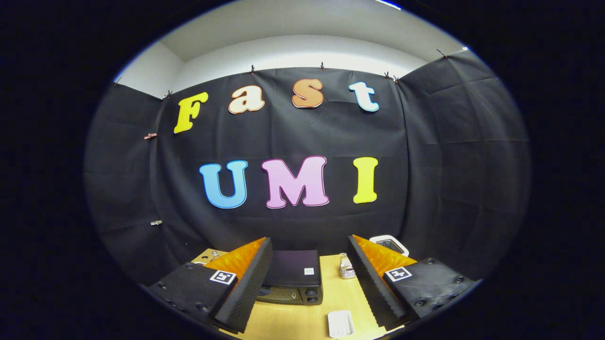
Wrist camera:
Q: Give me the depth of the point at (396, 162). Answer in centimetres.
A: 92.5 centimeters.
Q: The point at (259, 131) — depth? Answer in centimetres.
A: 85.6 centimeters.
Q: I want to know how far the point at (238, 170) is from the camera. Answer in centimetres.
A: 84.7 centimeters.
